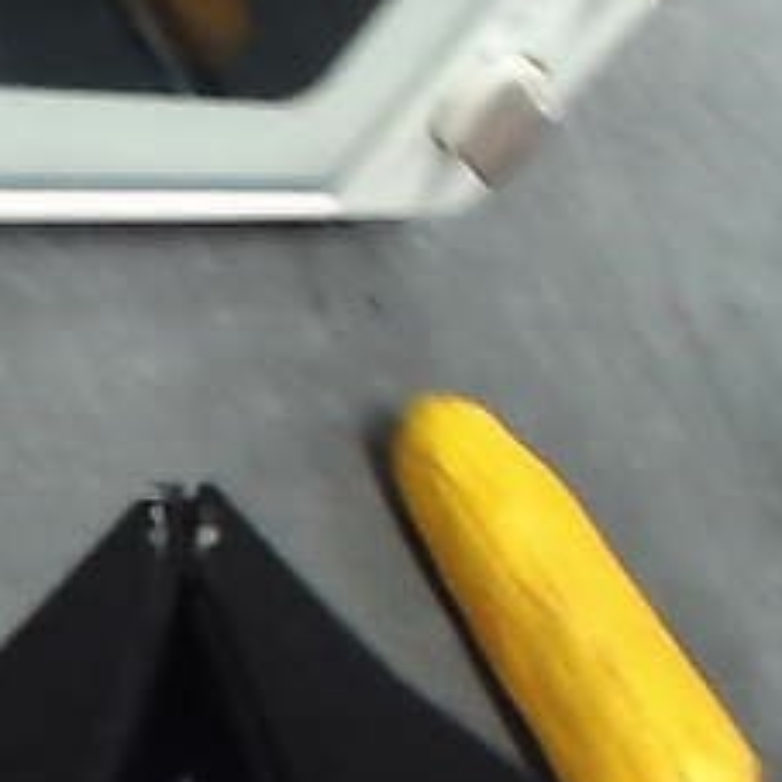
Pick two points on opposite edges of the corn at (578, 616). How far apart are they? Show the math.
Physical span: about 4.4 cm
Endpoints: (488, 681), (631, 580)
Apparent span = sqrt((631 - 488)^2 + (681 - 580)^2) = 175 px
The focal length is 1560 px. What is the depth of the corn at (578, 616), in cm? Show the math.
Distance = focal length * physical span / apparent span = 1560 * 4.4 / 175 = 39.2 cm
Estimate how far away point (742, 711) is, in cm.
45.1
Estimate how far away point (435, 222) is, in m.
0.548
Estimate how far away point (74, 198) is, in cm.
40.2
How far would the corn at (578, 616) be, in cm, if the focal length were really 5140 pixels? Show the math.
Distance = focal length * physical span / apparent span = 5140 * 4.4 / 175 = 129.2 cm
